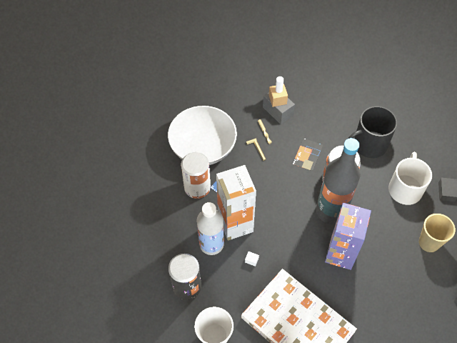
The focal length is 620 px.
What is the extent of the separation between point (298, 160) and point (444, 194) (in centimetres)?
36.8

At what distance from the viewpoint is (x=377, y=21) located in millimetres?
1844

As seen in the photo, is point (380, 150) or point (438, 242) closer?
point (438, 242)

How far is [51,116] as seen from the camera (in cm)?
167.7

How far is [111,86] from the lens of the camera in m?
1.73

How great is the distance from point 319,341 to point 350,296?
139 mm

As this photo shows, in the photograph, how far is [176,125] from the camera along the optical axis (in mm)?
1612

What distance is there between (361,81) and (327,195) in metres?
0.47

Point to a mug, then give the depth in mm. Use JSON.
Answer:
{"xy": [375, 125], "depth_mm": 1626}

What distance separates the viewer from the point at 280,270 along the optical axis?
145.1 cm

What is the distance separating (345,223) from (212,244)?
308 millimetres

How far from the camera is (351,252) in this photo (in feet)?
4.50

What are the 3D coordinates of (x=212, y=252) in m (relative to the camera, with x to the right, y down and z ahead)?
(-0.038, 0.191, 1.459)

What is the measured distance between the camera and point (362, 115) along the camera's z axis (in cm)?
154.6

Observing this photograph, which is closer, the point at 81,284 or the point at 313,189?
the point at 81,284

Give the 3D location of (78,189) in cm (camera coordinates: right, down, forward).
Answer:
(-38.0, 4.4, 156.4)

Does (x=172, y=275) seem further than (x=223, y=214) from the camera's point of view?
No

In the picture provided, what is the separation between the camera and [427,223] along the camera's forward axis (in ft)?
4.74

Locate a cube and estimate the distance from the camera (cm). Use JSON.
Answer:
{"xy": [278, 96], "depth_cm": 159.1}
